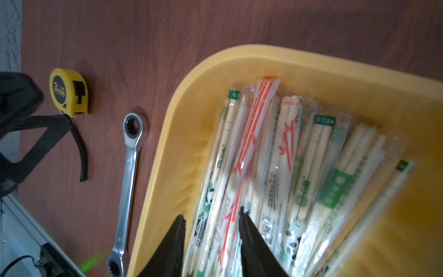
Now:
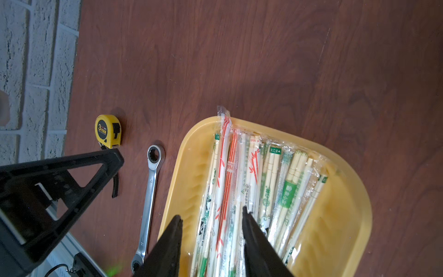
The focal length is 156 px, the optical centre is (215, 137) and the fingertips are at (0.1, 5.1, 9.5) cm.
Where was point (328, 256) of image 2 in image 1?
out of view
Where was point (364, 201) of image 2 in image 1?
out of view
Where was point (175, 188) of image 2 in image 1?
[161, 170]
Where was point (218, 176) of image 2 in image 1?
[228, 158]
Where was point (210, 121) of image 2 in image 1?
[219, 60]
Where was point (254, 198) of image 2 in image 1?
[284, 193]
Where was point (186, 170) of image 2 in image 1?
[178, 147]
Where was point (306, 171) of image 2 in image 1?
[372, 155]
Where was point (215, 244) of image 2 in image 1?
[219, 253]
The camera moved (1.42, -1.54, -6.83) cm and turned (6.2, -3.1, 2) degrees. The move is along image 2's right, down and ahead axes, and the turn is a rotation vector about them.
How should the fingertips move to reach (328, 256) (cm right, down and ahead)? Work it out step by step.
In image 1: out of view, so can't triangulate
Depth by eye ≈ 13.1 cm
Right of the camera ≈ 9.5 cm
Down from the camera ≈ 9.4 cm
Offset = (right, down, depth) − fingertips = (9.5, 9.4, 13.1) − (0.1, 5.1, 9.5) = (9.4, 4.3, 3.6) cm
Between the fingers? no
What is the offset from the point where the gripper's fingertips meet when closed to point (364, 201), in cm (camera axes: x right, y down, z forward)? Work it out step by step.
In image 1: out of view, so can't triangulate
Depth by eye ≈ 10.4 cm
Right of the camera ≈ 10.0 cm
Down from the camera ≈ 4.0 cm
Offset = (right, down, depth) − fingertips = (10.0, 4.0, 10.4) − (0.1, 5.1, 9.5) = (9.9, -1.1, 0.9) cm
Between the fingers? no
